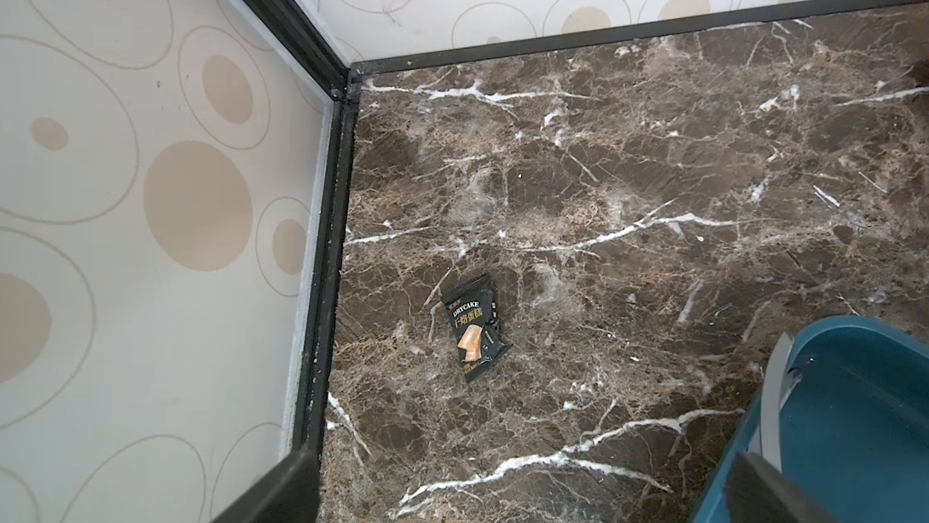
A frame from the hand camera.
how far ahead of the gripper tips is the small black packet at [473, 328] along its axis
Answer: 0.235m.
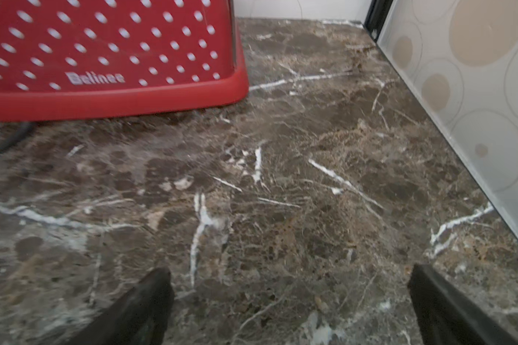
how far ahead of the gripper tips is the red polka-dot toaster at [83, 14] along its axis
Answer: 0.143m.
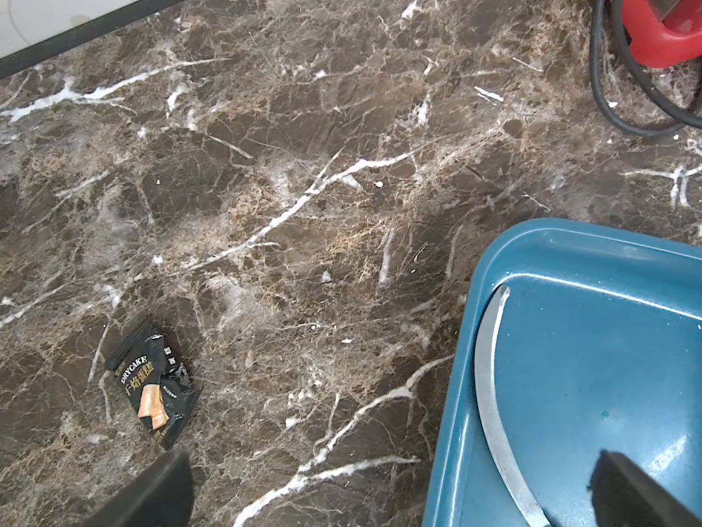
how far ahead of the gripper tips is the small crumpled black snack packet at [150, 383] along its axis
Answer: 0.157m.
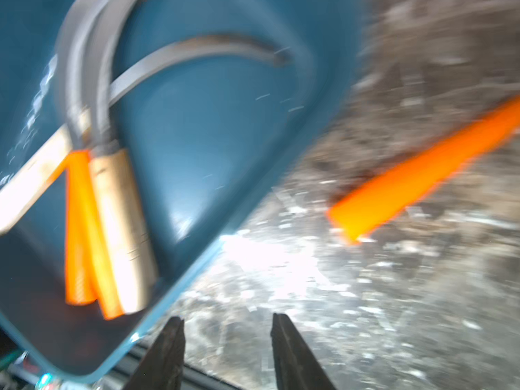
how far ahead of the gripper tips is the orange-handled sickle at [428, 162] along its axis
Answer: 0.094m.
